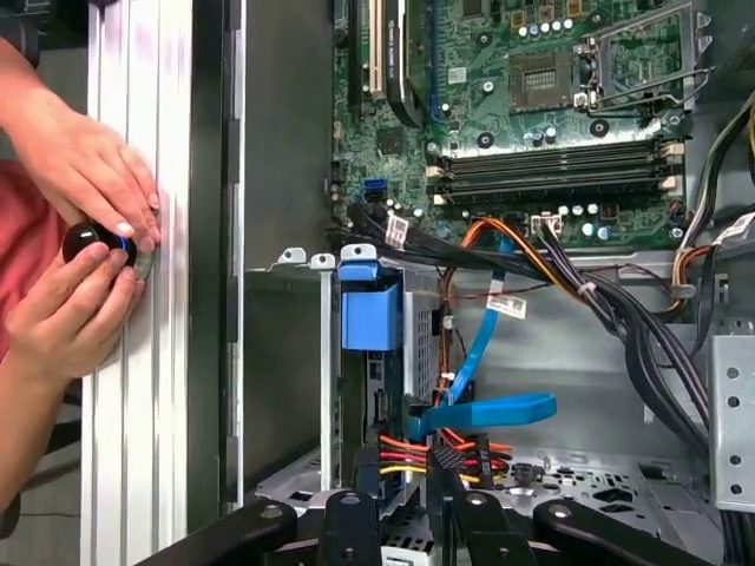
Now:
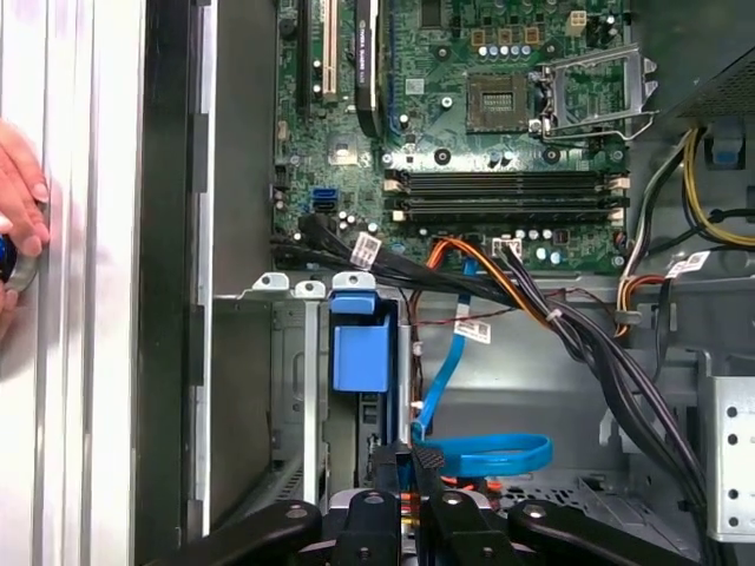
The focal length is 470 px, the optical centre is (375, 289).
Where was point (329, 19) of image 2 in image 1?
[375, 23]
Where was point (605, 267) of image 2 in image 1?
[662, 240]
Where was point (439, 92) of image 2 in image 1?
[481, 78]
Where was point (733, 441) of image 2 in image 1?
[734, 404]
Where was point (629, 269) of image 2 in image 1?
[686, 241]
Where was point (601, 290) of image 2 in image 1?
[657, 265]
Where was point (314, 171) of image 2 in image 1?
[366, 164]
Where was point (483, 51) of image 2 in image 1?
[523, 31]
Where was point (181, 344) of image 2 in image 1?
[218, 308]
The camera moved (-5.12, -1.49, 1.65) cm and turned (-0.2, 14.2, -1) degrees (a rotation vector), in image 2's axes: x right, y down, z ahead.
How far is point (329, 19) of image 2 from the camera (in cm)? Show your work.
Same point in image 1: (375, 23)
Lens distortion: small
With the camera's turn undone = (375, 23) rotated by (0.2, -14.2, 1) degrees = (261, 12)
Parallax in x = 261 - 329 = -68 px
Pixels from centre = 261 - 375 = -114 px
Depth = (focal length * move right - pixels from centre * move ahead) / parallax = (470 * (-5.12) - (-114) * 1.65) / (-68) = (-2406.4 - (-188.1)) / (-68) = -2218.3 / (-68) = 32.6 cm
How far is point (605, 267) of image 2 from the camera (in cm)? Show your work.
Same point in image 1: (662, 240)
Lens distortion: small
With the camera's turn undone = (662, 240) rotated by (0.2, -14.2, 1) degrees = (521, 247)
Parallax in x = 521 - 605 = -84 px
Pixels from centre = 521 - 375 = 146 px
Depth = (focal length * move right - pixels from centre * move ahead) / parallax = (470 * (-5.12) - 146 * 1.65) / (-84) = (-2406.4 - 240.9) / (-84) = -2647.3 / (-84) = 31.5 cm
